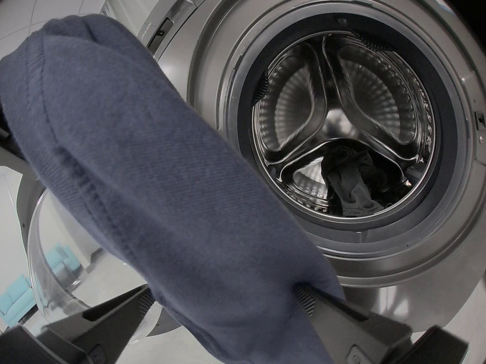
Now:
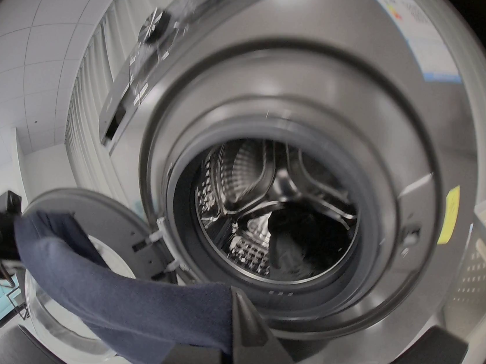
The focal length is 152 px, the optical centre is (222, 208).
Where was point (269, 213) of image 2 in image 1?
[320, 158]
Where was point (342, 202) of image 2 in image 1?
[394, 140]
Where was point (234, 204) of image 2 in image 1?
[277, 153]
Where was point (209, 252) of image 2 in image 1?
[270, 188]
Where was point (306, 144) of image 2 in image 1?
moved
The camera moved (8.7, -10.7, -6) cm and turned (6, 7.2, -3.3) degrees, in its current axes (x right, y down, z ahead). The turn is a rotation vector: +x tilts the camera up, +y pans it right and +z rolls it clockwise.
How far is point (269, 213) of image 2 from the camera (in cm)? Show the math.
In image 1: (320, 158)
Lens distortion: too large to triangulate
Depth ≈ 47.7 cm
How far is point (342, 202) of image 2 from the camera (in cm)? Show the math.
In image 1: (394, 140)
Lens distortion: too large to triangulate
Depth ≈ 36.4 cm
